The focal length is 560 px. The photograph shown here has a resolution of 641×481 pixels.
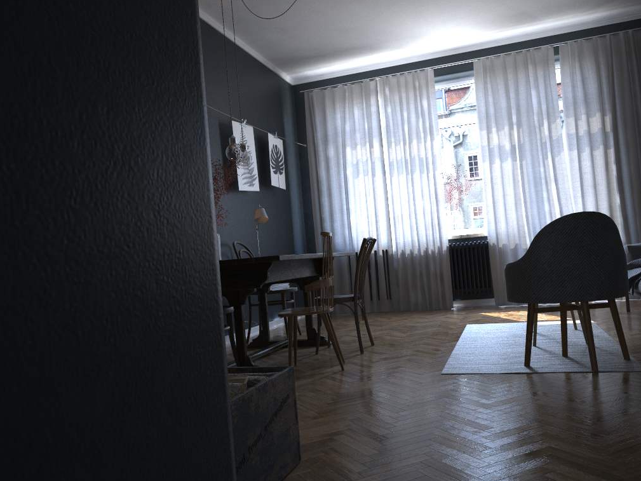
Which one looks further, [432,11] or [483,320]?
[432,11]

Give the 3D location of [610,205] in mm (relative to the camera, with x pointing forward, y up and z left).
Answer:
(5901, 365, -3034)

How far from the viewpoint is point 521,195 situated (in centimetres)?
620

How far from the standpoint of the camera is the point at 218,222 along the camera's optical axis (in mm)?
5076

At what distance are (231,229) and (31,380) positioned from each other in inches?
179

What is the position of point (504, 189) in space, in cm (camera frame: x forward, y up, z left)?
(622, 56, -202)

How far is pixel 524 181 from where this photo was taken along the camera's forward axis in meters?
6.15

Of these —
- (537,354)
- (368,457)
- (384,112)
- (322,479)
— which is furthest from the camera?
(384,112)

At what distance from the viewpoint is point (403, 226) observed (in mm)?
6572

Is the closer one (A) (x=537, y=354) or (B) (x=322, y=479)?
(B) (x=322, y=479)

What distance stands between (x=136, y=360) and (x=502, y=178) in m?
5.79

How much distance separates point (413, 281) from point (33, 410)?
598 cm

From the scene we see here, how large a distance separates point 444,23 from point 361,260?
10.3ft

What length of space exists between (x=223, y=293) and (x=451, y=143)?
431cm

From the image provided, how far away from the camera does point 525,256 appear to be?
9.86 ft

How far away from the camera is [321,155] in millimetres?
6981

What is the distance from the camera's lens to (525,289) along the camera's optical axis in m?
3.01

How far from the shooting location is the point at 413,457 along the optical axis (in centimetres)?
185

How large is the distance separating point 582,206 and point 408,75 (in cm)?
243

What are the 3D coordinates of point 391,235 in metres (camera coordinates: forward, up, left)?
(6.65, 0.06, -0.84)

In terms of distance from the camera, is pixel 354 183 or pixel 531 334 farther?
pixel 354 183

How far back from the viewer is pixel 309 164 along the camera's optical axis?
274 inches

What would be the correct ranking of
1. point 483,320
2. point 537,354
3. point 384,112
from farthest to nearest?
point 384,112
point 483,320
point 537,354
